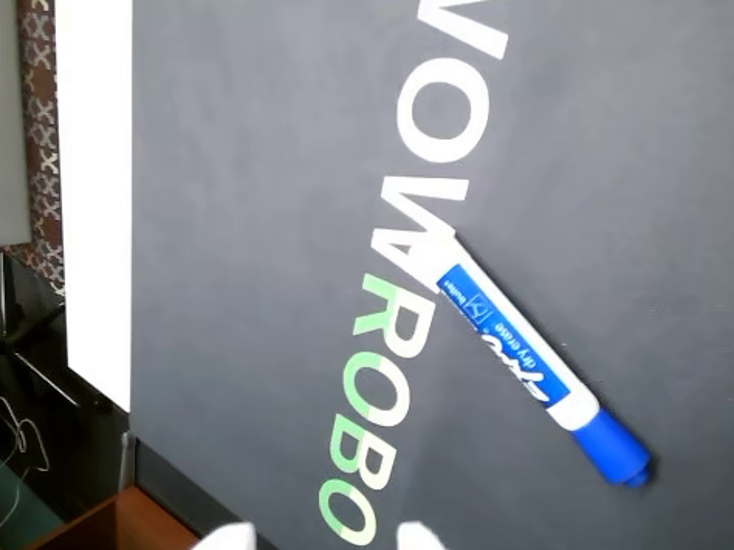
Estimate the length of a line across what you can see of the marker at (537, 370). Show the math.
Physical size ≈ 12.7 cm
Endpoints: (423, 244), (641, 485)
Apparent size = √((641 − 423)² + (485 − 244)²) = 325 px
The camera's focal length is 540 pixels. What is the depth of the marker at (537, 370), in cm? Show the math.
Depth = focal length × physical size / apparent size = 540 × 12.7 / 325 = 21.1 cm
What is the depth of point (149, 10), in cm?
29.5
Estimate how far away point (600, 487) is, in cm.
21.9
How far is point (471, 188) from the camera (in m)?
0.22
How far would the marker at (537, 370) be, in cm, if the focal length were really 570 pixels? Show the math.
Depth = focal length × physical size / apparent size = 570 × 12.7 / 325 = 22.3 cm
